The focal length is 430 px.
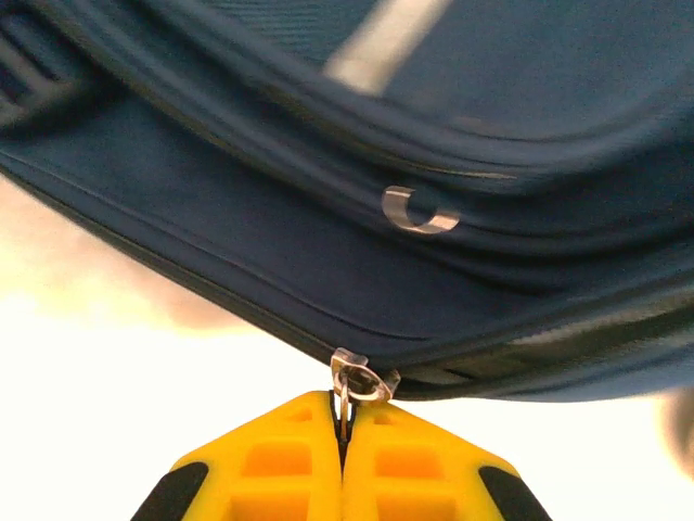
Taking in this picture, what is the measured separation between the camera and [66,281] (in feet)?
0.540

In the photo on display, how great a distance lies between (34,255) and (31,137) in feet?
0.149

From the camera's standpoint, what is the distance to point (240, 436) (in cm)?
7.2

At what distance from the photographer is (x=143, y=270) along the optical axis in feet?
0.536

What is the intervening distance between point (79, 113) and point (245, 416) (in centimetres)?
13.6

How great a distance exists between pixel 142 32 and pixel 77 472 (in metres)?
0.172

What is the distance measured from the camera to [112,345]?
16.5 centimetres

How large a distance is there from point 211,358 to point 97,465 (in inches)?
2.52

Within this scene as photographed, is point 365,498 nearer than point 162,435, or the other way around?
point 365,498

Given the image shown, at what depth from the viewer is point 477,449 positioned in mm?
69

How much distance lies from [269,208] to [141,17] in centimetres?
8.4

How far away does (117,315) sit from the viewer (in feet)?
0.539

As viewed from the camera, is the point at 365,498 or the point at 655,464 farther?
the point at 655,464

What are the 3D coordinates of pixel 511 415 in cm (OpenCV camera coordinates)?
(6.5, 5.7, 16.1)

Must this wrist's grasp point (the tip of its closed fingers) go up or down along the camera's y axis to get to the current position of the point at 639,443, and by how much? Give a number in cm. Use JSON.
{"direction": "down", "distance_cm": 3.3}

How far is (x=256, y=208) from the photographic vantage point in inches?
6.45

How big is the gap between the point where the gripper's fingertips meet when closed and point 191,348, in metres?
0.091

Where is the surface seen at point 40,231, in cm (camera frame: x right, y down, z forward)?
(-11.6, -1.3, 16.4)

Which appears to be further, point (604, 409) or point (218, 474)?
point (604, 409)

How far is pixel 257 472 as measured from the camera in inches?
2.81

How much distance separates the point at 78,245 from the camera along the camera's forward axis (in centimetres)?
16.4

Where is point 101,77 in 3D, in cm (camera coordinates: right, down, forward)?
(-9.4, -7.3, 16.6)

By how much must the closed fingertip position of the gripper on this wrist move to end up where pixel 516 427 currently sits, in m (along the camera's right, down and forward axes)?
(0.066, 0.027, 0.067)

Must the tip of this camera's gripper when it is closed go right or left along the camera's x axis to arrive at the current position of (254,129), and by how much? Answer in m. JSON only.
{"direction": "left", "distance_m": 0.033}

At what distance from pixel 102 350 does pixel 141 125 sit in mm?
90
